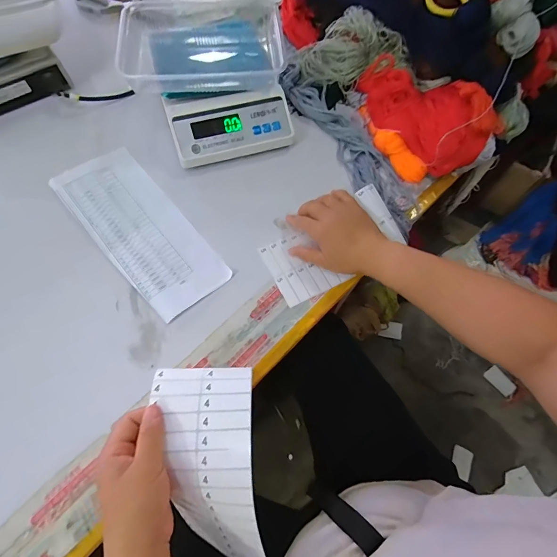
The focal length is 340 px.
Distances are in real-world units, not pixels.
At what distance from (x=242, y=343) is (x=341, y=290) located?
15.2cm

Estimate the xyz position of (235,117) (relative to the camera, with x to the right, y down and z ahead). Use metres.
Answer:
(-0.067, -0.254, 0.530)

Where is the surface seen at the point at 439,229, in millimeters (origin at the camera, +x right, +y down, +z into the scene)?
(552, -167, 1150)

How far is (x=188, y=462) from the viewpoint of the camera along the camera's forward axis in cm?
31.5

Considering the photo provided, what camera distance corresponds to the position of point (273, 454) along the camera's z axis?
2.927 ft

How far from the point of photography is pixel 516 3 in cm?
45.9

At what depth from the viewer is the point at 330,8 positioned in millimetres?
580

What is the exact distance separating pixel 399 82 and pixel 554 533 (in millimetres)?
580

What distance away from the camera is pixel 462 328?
0.39 meters

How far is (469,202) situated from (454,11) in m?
0.63

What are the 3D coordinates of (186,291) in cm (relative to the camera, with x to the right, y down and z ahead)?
(-12.5, 1.8, 45.8)

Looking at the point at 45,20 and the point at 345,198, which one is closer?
the point at 345,198

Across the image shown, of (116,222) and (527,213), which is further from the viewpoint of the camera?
(527,213)

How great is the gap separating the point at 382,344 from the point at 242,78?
845 millimetres

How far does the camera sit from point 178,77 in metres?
0.50

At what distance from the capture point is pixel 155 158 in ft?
1.80

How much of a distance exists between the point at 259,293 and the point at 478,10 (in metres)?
0.50

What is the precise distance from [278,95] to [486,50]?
1.010ft

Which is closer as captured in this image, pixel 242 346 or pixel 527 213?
pixel 242 346

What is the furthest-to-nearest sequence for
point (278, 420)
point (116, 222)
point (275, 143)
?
point (278, 420)
point (275, 143)
point (116, 222)

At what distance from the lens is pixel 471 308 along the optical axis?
0.38m

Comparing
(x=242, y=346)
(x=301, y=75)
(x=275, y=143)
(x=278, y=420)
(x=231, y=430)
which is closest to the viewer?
(x=231, y=430)

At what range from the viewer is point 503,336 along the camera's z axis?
35.7cm
